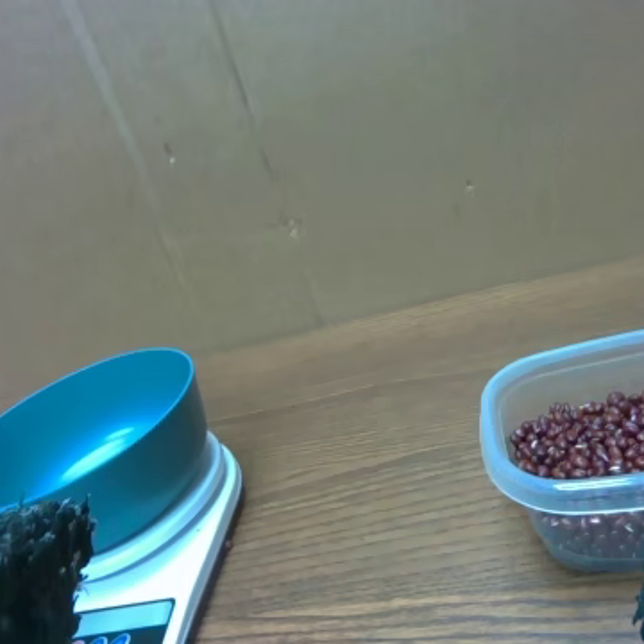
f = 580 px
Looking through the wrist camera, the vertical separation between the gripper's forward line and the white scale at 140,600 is 211 mm down.
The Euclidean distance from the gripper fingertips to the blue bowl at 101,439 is 418 mm.
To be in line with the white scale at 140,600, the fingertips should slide 133 mm left.
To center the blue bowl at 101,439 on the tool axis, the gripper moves 214 mm left and 201 mm down.
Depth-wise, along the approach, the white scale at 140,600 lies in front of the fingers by 160 mm.
